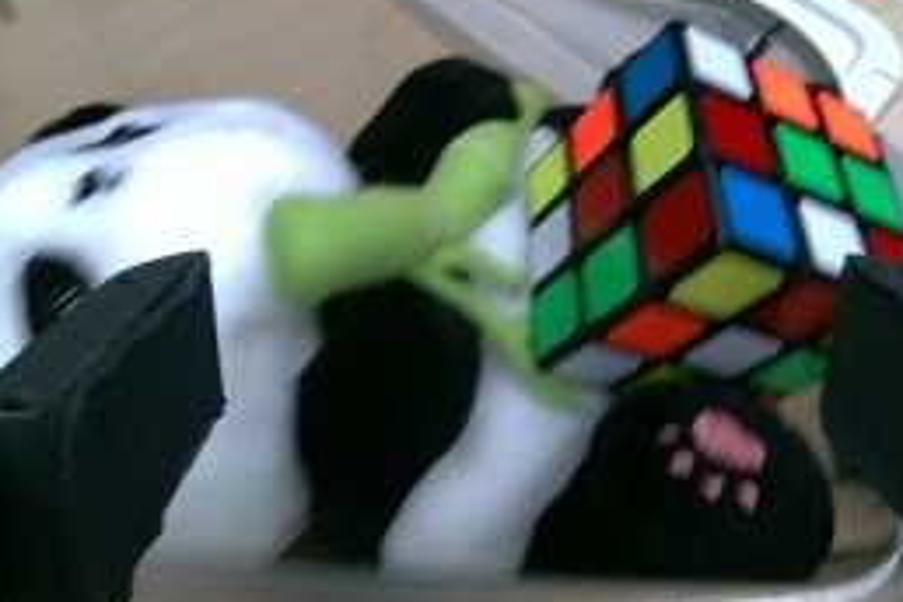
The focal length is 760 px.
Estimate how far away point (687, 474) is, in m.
0.138
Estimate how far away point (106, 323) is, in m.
0.077
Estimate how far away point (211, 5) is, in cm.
21.3
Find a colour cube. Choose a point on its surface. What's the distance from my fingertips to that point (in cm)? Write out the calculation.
Where the fingertips would meet: pixel (519, 306), depth ≈ 11.4 cm
Colour cube: pixel (715, 183), depth ≈ 13.0 cm
Forward = object depth - fingertip depth = 13.0 - 11.4 = 1.6 cm
Right of the fingertips ≈ 3.5 cm
Down from the fingertips ≈ -2.0 cm
Total distance = √(forward² + right² + down²) = √(1.6² + 3.5² + (-2.0)²) = 4.3 cm
